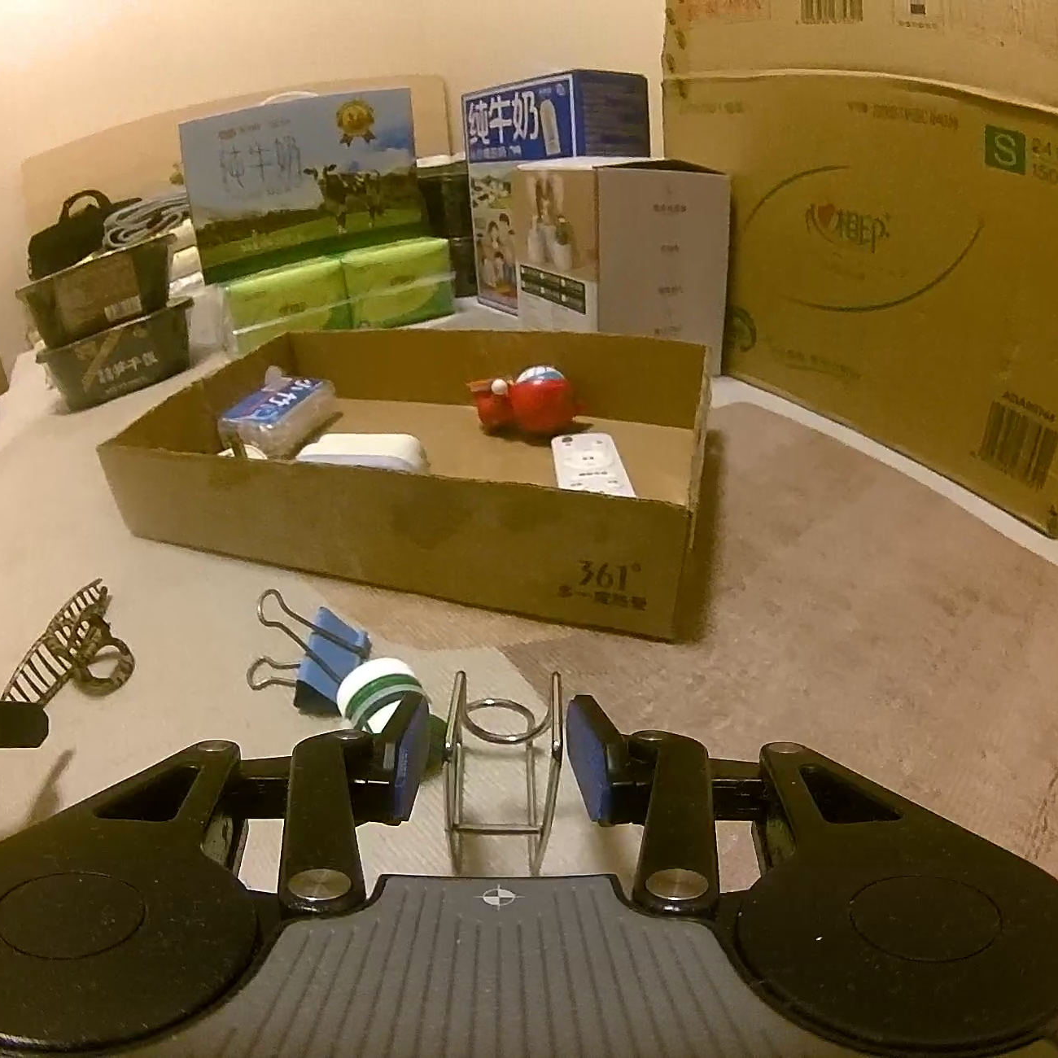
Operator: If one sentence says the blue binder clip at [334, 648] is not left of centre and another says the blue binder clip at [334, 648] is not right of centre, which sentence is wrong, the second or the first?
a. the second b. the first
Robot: b.
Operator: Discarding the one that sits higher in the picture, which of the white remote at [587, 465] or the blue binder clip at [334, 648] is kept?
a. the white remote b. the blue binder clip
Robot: b.
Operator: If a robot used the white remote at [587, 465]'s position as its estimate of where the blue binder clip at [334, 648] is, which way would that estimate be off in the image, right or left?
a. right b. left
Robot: a.
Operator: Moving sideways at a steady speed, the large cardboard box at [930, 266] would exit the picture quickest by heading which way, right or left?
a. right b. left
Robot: a.
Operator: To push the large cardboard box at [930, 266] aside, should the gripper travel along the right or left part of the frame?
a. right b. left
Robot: a.
